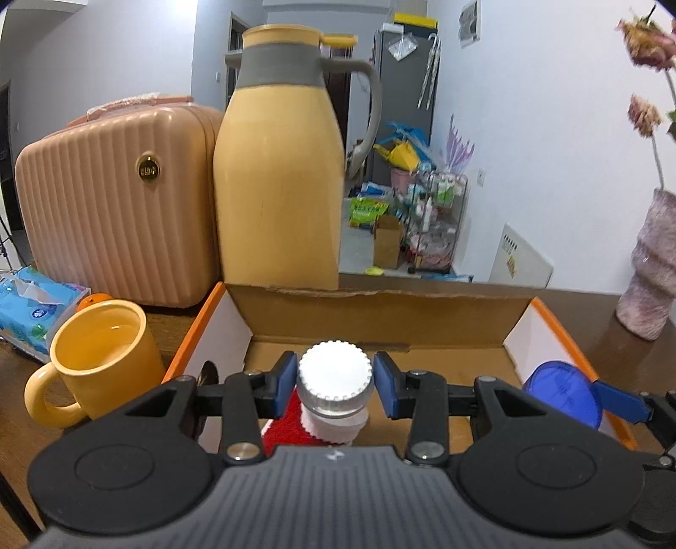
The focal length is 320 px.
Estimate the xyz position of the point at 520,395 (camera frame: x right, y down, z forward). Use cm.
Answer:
(5.7, 3.5, 8.2)

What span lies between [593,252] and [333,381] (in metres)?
0.99

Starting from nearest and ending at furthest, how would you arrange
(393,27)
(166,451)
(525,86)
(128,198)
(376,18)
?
(166,451) → (128,198) → (525,86) → (393,27) → (376,18)

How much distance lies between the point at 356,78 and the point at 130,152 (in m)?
4.31

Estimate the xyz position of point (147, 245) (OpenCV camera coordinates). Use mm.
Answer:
(-203, -40, 294)

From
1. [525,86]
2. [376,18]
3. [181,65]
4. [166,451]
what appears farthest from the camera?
[376,18]

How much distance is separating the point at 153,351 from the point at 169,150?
7.15 inches

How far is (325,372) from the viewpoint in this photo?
14.0 cm

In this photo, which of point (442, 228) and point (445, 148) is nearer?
point (442, 228)

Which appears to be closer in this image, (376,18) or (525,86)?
(525,86)

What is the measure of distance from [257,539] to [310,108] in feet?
0.99

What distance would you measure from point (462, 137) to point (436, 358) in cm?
194.6

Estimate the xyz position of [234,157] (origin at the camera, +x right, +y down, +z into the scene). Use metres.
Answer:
(-0.094, -0.114, 0.263)

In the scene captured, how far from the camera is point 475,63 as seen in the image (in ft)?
4.82

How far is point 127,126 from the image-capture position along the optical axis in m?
0.23

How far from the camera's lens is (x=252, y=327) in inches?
12.38

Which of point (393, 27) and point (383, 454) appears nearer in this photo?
point (383, 454)

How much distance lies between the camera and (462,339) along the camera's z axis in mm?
322

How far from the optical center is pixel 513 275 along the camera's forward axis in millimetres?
1177

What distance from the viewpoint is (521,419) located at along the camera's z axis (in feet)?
0.22

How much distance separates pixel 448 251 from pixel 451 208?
30.9cm

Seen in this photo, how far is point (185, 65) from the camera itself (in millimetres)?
1828

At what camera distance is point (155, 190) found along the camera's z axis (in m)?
0.27
